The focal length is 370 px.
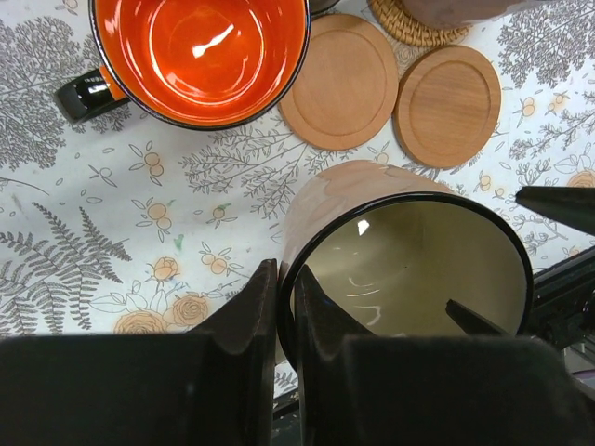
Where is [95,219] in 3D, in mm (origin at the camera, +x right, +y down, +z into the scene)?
(-134, -5, 249)

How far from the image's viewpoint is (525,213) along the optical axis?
12.95 inches

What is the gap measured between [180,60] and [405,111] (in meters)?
0.161

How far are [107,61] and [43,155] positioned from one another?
0.401 ft

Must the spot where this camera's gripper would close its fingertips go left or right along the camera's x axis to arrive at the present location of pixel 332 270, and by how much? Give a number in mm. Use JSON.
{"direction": "right", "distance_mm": 25}

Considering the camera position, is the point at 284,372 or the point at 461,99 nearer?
the point at 461,99

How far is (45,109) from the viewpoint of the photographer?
224mm

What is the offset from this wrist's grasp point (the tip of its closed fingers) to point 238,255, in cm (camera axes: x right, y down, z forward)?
(-3.8, 0.5, 13.1)

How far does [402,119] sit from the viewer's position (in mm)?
270

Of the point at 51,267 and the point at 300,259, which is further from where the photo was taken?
the point at 51,267

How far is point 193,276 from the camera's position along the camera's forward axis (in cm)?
27.7

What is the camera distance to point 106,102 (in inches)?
6.35

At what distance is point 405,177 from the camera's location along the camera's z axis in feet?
0.470

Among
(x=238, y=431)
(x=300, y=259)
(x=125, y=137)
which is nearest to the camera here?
(x=238, y=431)

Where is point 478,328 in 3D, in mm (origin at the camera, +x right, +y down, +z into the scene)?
(63, 34, 121)

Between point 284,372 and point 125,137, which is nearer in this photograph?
point 125,137

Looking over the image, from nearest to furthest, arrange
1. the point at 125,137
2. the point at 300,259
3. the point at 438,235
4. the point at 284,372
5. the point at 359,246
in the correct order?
the point at 300,259 → the point at 438,235 → the point at 359,246 → the point at 125,137 → the point at 284,372

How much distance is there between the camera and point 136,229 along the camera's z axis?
0.258 meters

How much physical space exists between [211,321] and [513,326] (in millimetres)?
110

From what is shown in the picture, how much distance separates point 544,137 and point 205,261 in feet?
0.993

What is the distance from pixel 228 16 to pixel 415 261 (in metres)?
0.180

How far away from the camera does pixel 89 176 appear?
241mm

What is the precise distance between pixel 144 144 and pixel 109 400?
23.8cm

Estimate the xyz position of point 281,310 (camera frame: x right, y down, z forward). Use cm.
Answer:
(-0.3, 2.8, 12.1)

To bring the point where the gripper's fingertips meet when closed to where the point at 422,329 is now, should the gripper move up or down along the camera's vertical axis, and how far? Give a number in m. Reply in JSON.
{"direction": "down", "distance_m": 0.031}

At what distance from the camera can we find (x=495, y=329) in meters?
0.116

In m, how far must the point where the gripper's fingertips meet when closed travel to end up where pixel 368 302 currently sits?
0.068
